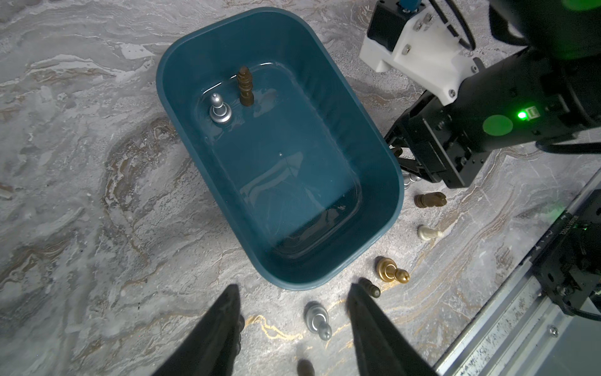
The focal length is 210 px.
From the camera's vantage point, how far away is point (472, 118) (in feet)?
0.510

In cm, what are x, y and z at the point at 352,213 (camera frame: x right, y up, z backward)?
(6.7, -3.9, -25.3)

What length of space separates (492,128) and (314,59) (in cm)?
17.1

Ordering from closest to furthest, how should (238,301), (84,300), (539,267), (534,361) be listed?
(238,301) < (84,300) < (534,361) < (539,267)

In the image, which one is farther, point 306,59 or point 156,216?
point 306,59

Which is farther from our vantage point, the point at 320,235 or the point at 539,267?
the point at 539,267

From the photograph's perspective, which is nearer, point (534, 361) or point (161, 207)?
point (161, 207)

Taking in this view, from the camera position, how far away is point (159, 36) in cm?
25.8

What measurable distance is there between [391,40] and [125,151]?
27.9 centimetres

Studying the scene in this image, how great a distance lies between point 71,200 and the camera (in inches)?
8.27

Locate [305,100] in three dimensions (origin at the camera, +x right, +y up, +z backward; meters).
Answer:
(0.011, 0.093, -0.271)

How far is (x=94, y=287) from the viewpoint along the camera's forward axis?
20.0cm

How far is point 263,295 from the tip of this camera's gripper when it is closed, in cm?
15.0

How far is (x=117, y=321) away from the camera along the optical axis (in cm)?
19.9

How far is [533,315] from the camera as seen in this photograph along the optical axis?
27.2cm

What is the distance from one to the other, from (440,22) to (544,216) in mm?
332

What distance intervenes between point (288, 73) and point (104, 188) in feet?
0.784

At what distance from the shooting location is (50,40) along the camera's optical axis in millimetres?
235

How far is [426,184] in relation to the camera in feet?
0.930

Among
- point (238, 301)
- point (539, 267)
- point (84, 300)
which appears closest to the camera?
point (238, 301)

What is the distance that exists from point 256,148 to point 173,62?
109 mm

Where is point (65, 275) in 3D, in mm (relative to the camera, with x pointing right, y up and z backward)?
(-218, -86, -198)

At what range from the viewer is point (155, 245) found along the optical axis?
0.216 meters

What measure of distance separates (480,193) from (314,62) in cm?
28.4

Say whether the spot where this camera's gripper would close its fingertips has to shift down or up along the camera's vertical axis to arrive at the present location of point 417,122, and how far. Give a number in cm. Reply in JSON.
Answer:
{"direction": "up", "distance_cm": 9.3}

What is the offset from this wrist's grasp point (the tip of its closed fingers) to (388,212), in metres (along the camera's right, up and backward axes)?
(0.089, 0.019, -0.107)

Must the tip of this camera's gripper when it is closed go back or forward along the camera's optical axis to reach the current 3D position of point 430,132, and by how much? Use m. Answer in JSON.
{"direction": "forward", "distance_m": 0.068}
